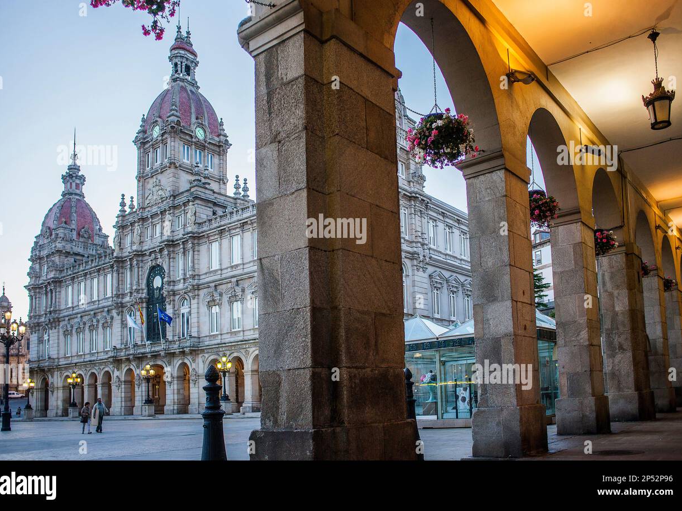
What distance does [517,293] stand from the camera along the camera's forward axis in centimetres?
902

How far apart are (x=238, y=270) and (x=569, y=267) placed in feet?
121

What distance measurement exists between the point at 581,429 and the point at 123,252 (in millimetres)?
54408

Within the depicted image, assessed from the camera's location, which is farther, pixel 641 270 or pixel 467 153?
pixel 641 270

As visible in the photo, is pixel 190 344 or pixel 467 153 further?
pixel 190 344

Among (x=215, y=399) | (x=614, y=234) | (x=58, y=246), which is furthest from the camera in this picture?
(x=58, y=246)

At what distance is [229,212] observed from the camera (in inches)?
1941

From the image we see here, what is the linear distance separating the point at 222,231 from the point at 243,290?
5.44 m

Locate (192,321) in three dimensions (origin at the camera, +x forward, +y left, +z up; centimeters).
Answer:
(5038, 1181, -526)

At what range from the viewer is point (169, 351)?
51.0 metres

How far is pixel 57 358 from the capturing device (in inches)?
2663

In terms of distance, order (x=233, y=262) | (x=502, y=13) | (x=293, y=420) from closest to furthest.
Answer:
(x=293, y=420) → (x=502, y=13) → (x=233, y=262)

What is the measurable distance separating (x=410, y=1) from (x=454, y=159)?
193 centimetres

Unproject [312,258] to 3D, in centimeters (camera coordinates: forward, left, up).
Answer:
(514, 23, -2)

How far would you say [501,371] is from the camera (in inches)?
345

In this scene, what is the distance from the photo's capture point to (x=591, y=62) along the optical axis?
1168 cm

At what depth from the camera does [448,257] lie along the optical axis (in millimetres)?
50065

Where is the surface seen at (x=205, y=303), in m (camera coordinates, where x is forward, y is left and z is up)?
(50.08, 10.72, -3.81)

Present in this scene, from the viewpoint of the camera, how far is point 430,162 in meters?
7.97

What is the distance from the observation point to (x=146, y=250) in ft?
186

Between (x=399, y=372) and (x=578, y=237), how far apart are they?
7986 mm

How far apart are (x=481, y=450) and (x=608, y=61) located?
24.7ft

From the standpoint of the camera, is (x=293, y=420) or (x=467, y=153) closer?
(x=293, y=420)
